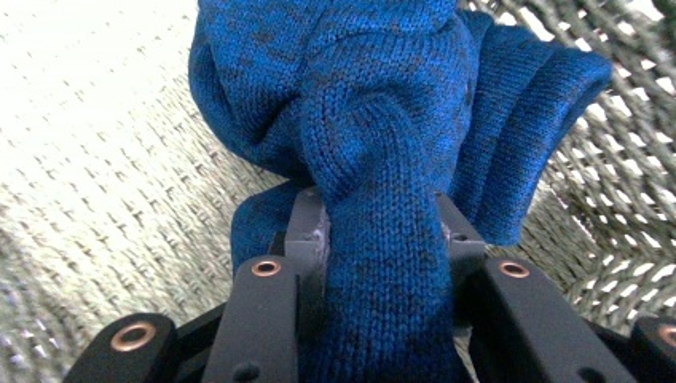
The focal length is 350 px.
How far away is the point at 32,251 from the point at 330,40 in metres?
0.201

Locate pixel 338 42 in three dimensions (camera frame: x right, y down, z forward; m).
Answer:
(0.000, -0.039, 0.091)

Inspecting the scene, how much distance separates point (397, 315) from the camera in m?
0.066

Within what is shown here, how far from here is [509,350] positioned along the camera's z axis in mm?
59

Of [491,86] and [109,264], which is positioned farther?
[109,264]

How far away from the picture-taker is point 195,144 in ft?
0.634

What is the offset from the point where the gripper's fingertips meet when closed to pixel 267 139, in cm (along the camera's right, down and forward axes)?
(-3.3, -2.5, 0.2)

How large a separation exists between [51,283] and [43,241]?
2.3 centimetres

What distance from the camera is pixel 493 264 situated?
0.245 ft

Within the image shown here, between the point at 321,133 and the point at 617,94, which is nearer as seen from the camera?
the point at 321,133

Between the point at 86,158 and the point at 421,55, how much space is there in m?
0.190

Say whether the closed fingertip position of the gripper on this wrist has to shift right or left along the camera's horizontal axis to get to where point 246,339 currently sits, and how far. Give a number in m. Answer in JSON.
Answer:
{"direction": "left", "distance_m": 0.024}

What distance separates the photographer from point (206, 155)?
193mm

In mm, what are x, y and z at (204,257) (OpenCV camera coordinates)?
(-73, 36, 189)

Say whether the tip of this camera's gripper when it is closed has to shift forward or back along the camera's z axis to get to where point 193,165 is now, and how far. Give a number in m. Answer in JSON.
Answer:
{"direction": "forward", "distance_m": 0.079}

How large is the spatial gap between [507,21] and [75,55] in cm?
22.7

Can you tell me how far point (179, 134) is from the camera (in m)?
0.193

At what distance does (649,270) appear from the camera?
0.539 feet

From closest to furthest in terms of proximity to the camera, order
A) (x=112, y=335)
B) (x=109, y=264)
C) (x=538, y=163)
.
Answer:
(x=112, y=335) < (x=538, y=163) < (x=109, y=264)

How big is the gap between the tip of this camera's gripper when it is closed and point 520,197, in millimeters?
53

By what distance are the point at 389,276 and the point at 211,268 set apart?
145 millimetres

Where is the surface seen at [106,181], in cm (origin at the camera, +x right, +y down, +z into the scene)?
(-12.8, -0.6, 18.9)

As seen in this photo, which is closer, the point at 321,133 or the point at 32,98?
the point at 321,133

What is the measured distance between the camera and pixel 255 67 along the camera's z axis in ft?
0.311

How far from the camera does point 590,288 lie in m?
0.186

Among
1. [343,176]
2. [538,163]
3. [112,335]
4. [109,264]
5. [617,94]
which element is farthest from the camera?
[109,264]

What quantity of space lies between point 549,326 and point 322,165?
58 mm
